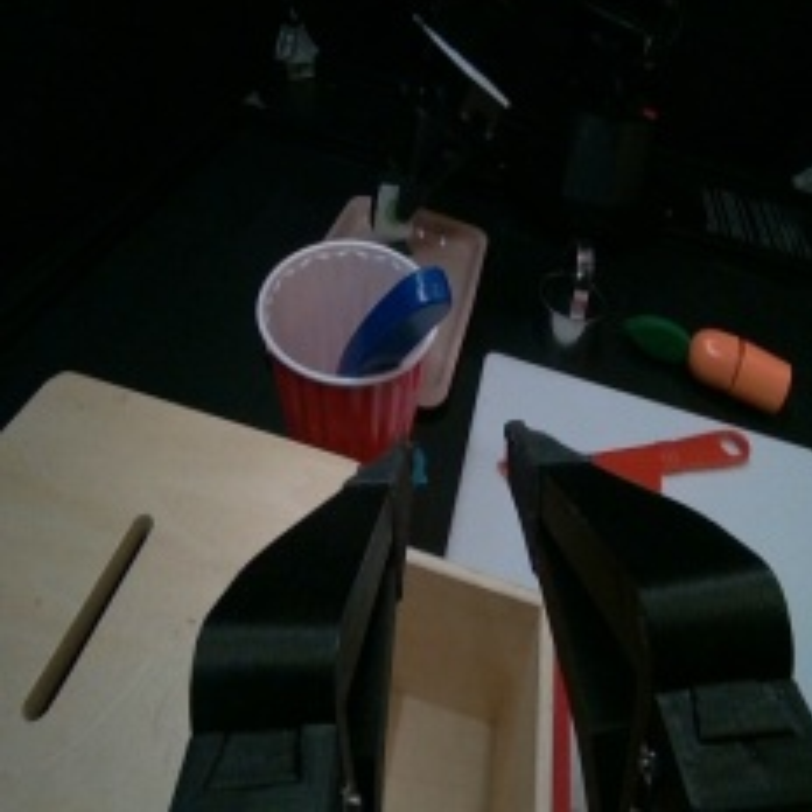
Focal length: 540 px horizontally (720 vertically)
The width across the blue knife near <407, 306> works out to 0.9 in.
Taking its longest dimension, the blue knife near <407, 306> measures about 2.5 in.
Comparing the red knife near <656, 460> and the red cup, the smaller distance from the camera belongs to the red cup.
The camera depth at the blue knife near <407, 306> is 8.4 in.
